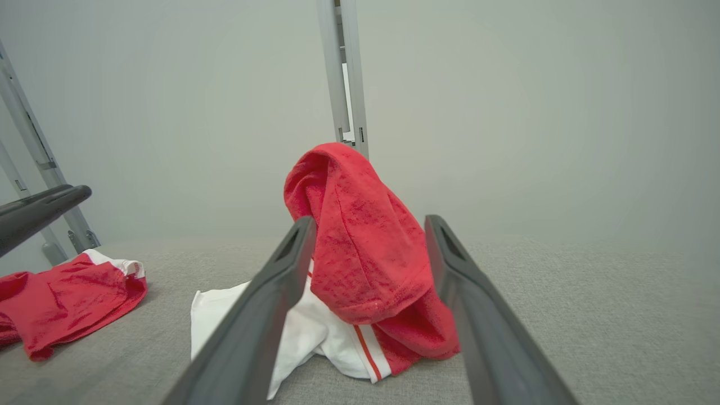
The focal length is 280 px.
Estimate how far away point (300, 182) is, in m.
0.237
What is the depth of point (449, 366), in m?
0.230
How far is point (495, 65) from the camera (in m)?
0.574
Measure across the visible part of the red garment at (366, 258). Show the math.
Physical span ≈ 19.3 cm
Opposite edges: (327, 143), (404, 369)
Span in the image = √((404 − 327)² + (369 − 143)²) = 239 px
